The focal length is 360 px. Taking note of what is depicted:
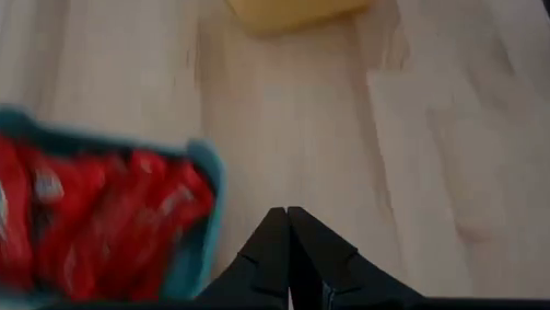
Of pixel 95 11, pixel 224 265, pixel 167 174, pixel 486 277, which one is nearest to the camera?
pixel 167 174

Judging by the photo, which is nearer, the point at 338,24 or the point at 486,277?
the point at 486,277

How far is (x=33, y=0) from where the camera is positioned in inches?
11.29

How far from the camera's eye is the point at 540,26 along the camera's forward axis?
1.170 feet

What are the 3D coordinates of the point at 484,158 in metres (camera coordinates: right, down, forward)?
(0.167, 0.003, 0.294)

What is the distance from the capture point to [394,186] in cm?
27.4

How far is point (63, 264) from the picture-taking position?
0.180 metres

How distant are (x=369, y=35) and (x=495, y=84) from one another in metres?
0.118

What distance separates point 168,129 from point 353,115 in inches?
5.76

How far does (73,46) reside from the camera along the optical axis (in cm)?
27.7

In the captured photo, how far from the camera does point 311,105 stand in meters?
0.289

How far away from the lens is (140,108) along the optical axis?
0.266 m

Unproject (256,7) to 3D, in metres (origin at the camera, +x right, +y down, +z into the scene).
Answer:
(-0.015, -0.112, 0.271)

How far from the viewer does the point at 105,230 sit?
187 mm

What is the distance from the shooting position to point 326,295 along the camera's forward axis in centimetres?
6.3

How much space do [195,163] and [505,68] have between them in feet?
0.960

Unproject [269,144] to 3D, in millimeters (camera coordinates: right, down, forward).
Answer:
(-5, -8, 271)

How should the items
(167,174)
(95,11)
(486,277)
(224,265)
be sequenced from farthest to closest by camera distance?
(95,11) → (486,277) → (224,265) → (167,174)

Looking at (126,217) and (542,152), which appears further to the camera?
(542,152)

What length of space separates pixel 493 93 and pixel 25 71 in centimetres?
38.8

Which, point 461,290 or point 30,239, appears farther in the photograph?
point 461,290

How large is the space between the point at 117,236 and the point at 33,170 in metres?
0.064

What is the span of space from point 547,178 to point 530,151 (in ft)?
0.077
